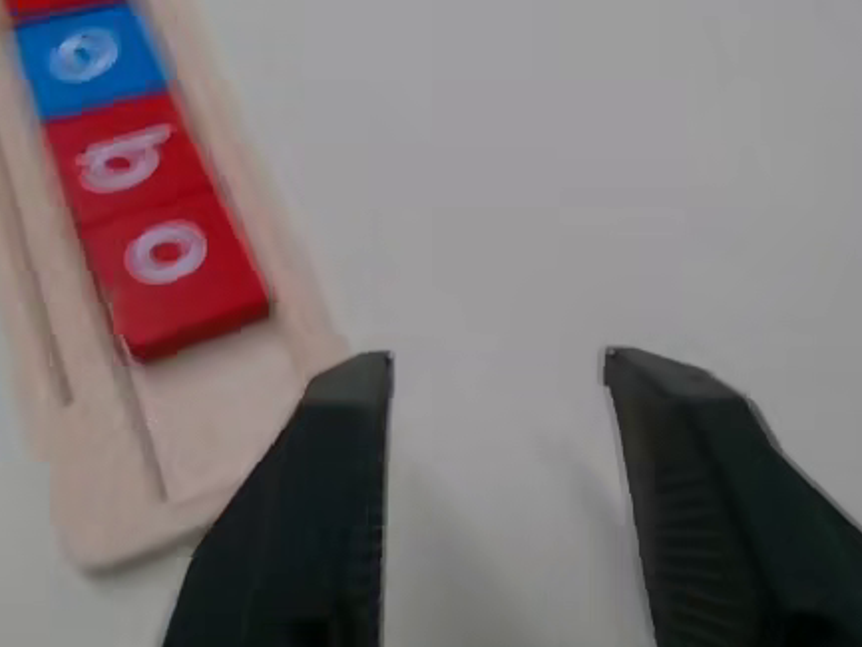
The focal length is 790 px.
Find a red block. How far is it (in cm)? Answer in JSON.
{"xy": [174, 267], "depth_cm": 17.2}
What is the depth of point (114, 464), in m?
0.16
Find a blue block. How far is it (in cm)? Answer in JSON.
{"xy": [94, 58], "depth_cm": 19.3}
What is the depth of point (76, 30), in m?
0.20
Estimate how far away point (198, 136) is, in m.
0.20
